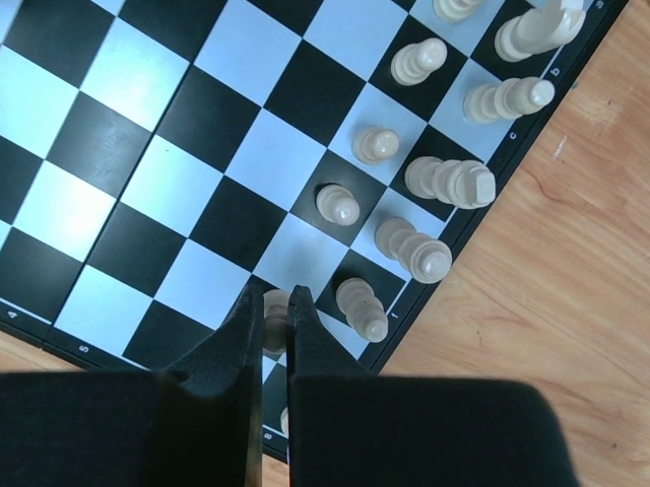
Prompt: Which object, the spot at (630, 69) or the spot at (67, 108), has more distance to the camera? Return JSON.
Response: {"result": "spot at (630, 69)"}

Prompt: What's the camera's distance to the spot at (519, 40) in cm? Roughly is fine. Return JSON.
Response: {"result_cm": 17}

Prompt: Need depth of the spot at (570, 20) from the camera. Give it in cm. Roughly is fine. Return JSON.
Response: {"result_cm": 15}

Prompt: Depth to the spot at (154, 159), please. Give it in cm. Roughly is fine. Return JSON.
Response: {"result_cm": 17}

Prompt: Give me the range from the camera to the spot at (570, 223). Give it in cm. Roughly is fine. Return JSON.
Response: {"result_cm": 23}

Prompt: how far away is the spot at (495, 242) from the camera in this shot
Give it in cm. Roughly is fine. Return JSON.
Response: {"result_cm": 22}

